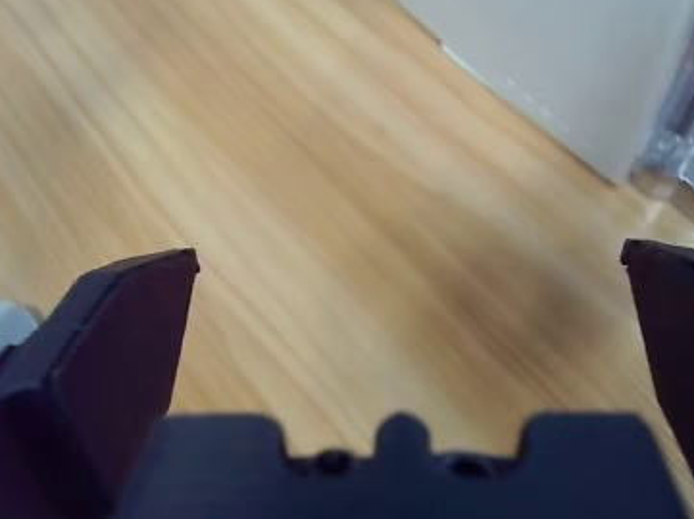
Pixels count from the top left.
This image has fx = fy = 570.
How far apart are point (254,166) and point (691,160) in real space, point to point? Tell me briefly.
Looks like 219 millimetres.
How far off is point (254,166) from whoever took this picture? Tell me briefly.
Close to 329 millimetres.
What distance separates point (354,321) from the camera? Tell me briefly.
Looks like 286 millimetres.
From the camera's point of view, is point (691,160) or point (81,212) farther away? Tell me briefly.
Probably point (81,212).
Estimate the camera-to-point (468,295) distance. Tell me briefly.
273 millimetres from the camera.
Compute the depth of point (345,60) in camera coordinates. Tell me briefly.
It's roughly 330 millimetres from the lens.
